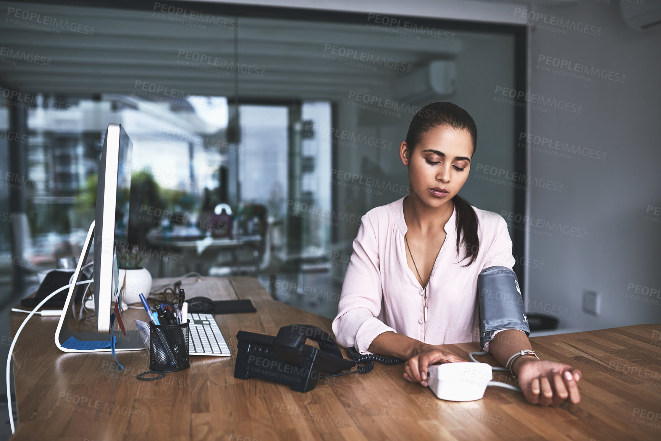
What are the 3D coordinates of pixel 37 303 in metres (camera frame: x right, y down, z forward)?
(-1.07, 0.31, 1.74)

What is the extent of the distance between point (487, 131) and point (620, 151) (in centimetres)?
122

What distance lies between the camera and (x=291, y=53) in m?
3.75

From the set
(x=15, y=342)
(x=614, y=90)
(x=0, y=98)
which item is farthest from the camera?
(x=0, y=98)

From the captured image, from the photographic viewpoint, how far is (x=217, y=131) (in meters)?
3.75

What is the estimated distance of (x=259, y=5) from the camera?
3.54m

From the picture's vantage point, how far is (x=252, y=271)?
3877mm

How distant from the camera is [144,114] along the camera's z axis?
12.3 ft

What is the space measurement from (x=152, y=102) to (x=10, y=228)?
146 centimetres

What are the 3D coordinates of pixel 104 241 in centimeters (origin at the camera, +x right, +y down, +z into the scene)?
(-52, 5, 109)

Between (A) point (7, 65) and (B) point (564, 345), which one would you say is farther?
(A) point (7, 65)

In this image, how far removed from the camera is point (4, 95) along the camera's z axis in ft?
11.7

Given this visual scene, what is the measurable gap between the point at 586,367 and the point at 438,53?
130 inches

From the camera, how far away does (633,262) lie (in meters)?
2.86

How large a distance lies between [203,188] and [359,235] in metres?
2.52

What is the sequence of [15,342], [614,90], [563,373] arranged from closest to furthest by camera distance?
[563,373] < [15,342] < [614,90]

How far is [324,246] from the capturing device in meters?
3.94

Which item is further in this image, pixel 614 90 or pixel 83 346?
pixel 614 90

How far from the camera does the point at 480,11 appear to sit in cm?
388

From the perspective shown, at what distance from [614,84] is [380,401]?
9.71 ft

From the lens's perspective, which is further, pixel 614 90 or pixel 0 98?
pixel 0 98

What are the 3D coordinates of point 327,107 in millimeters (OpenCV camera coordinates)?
(-25, -917, 3842)

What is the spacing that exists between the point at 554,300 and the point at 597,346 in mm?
2607
